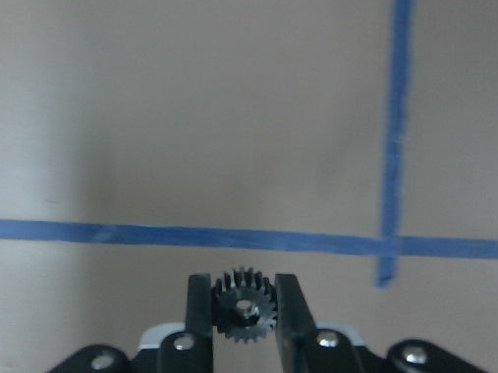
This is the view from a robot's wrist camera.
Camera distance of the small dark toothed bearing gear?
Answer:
approximately 14.2 centimeters
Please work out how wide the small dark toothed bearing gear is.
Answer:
approximately 1.8 centimeters
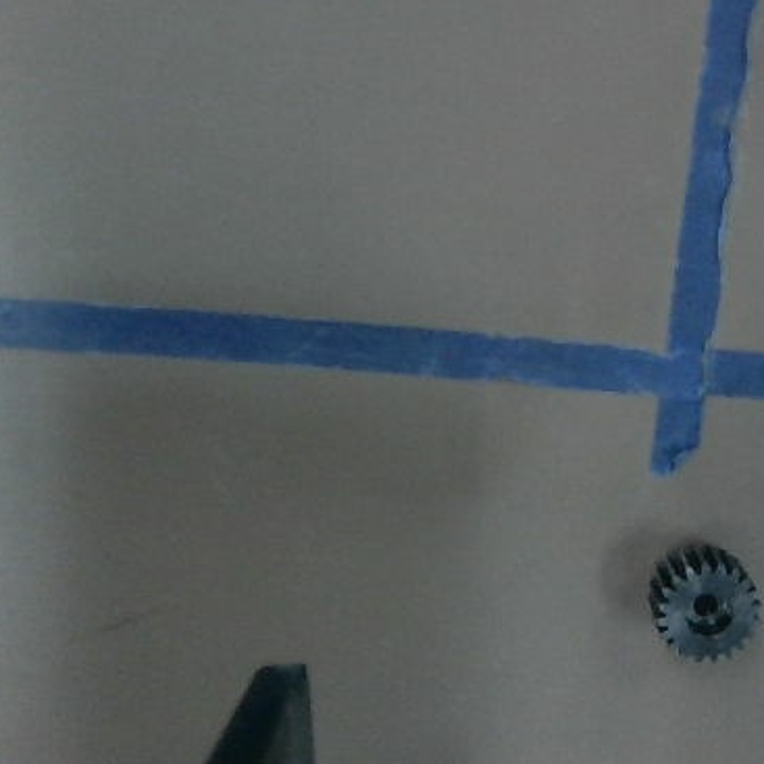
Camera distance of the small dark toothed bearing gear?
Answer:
approximately 19.7 centimeters
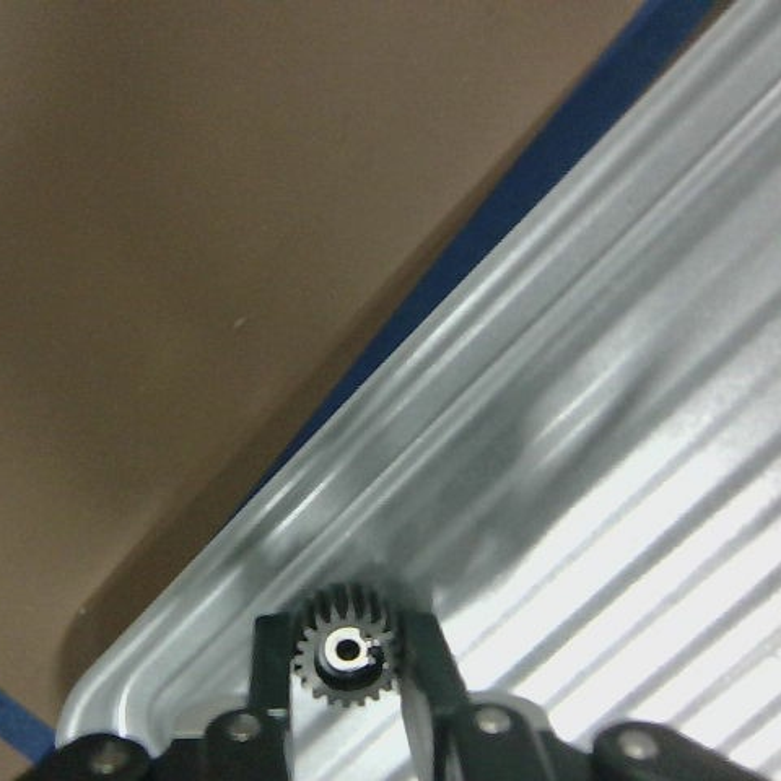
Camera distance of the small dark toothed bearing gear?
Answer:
approximately 14.9 centimeters
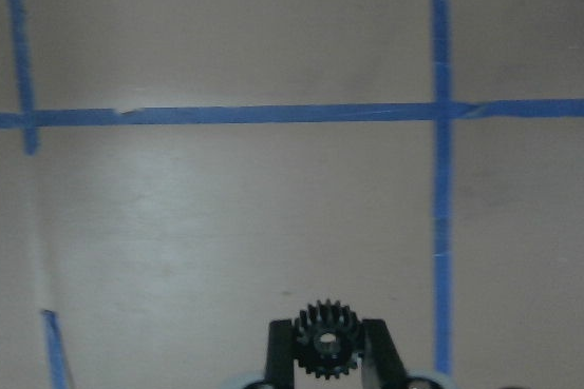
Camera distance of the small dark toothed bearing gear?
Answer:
approximately 14.3 centimeters
